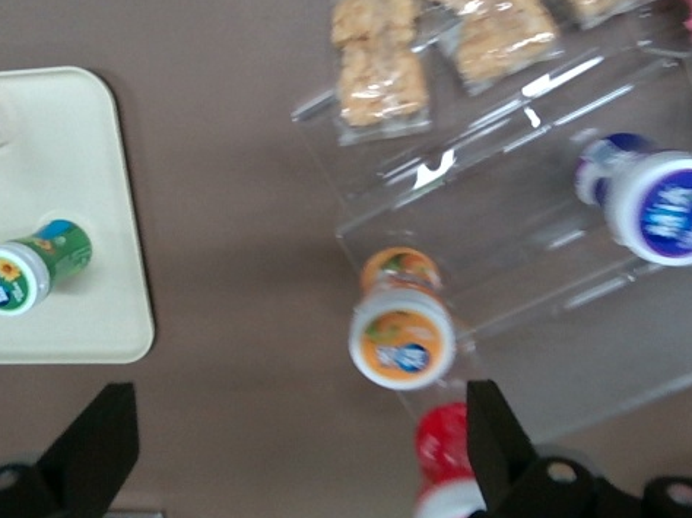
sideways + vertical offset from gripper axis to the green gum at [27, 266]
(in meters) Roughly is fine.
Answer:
Shift 0.22m left and 0.03m down.
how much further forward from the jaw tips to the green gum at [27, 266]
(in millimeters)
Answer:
Approximately 252mm.
